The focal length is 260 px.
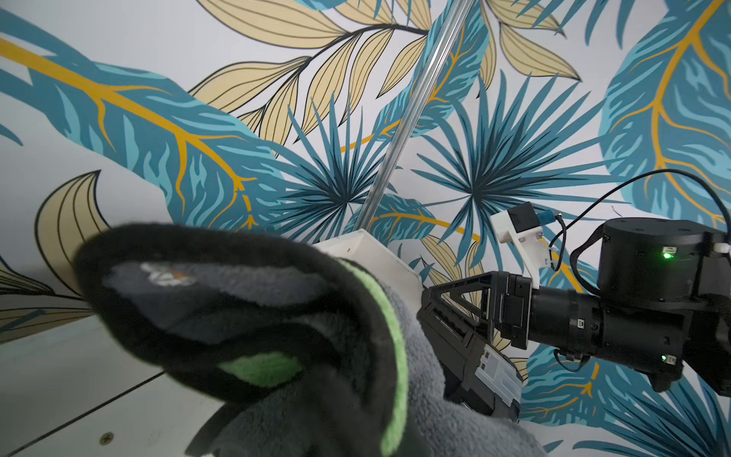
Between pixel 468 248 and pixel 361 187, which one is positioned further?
pixel 361 187

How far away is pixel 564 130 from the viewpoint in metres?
0.545

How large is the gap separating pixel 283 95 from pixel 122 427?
1.433 feet

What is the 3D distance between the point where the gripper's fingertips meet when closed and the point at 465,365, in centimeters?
55.2

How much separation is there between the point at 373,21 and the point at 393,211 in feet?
1.521

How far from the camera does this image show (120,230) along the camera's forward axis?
7.2 centimetres

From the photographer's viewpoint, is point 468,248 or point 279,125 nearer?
point 279,125

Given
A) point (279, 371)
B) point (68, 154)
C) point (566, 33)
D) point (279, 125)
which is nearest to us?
point (279, 371)

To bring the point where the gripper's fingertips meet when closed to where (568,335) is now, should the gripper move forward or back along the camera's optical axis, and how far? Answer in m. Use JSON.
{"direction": "forward", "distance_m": 0.149}

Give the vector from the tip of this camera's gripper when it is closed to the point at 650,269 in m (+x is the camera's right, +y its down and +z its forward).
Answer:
(0.228, -0.019, 0.108)

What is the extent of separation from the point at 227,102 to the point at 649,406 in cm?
94.8

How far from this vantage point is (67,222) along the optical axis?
0.315 m

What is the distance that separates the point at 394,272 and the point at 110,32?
1.393 feet

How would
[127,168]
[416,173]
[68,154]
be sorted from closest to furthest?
[68,154] < [127,168] < [416,173]

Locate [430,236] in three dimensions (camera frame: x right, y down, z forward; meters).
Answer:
(0.195, 0.026, 0.754)

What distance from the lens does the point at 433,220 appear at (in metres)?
0.742

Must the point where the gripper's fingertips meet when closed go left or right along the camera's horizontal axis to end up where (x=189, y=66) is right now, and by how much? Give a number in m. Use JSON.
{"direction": "left", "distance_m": 0.223}

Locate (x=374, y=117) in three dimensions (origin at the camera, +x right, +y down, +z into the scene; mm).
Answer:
(24, -259, 647)

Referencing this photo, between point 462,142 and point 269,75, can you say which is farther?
point 462,142

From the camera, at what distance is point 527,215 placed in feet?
0.956

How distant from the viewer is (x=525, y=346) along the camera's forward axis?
0.243 meters

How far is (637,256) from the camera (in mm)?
207

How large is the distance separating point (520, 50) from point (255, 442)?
0.763 meters

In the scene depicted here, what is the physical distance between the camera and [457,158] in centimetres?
68.2

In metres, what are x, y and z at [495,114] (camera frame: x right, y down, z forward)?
(0.317, -0.255, 0.618)

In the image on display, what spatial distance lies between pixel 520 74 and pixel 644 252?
1.722ft

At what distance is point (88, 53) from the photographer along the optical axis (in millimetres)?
259
